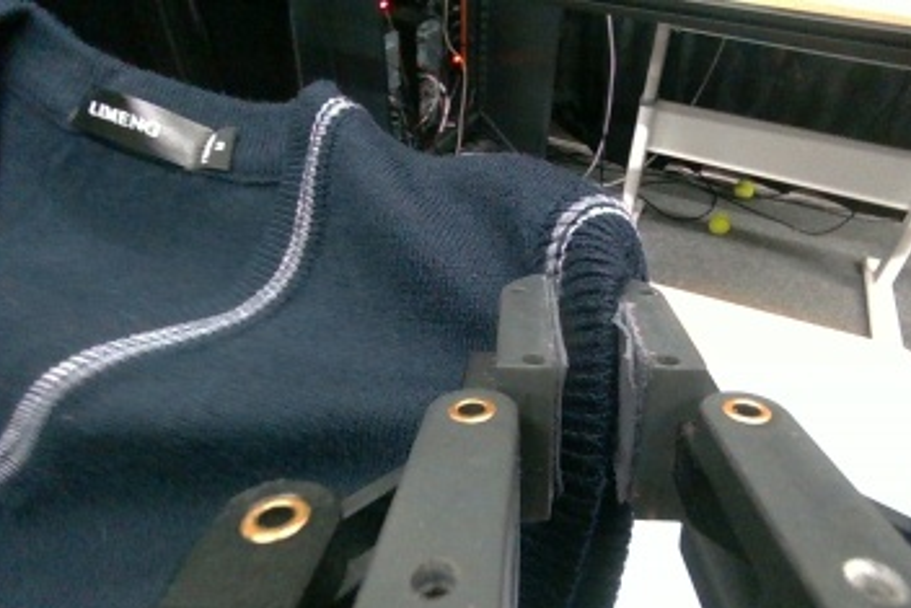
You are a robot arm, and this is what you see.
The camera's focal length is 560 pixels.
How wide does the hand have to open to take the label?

Approx. 1.7 cm.

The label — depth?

Approx. 19.8 cm.

